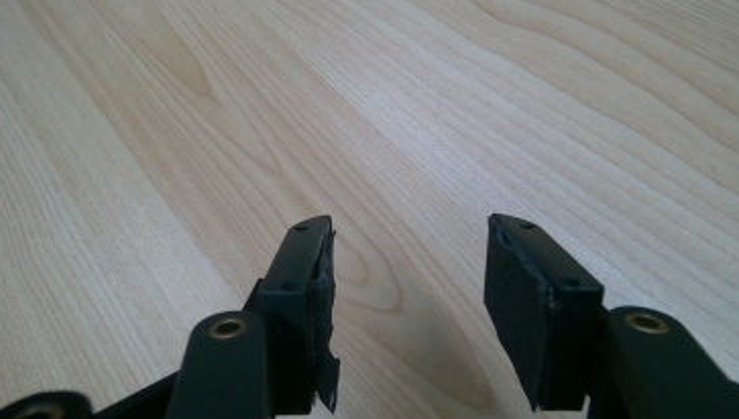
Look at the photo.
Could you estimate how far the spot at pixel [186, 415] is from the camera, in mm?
51 millimeters.

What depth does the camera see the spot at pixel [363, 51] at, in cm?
About 18.2 centimeters.

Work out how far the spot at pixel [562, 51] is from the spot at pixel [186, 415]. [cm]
Approximately 17.3 centimeters.

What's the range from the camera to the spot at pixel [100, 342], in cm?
The depth is 14.3 centimeters.

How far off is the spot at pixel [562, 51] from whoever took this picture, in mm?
168 millimeters or so.

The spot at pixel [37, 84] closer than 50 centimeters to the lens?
Yes.

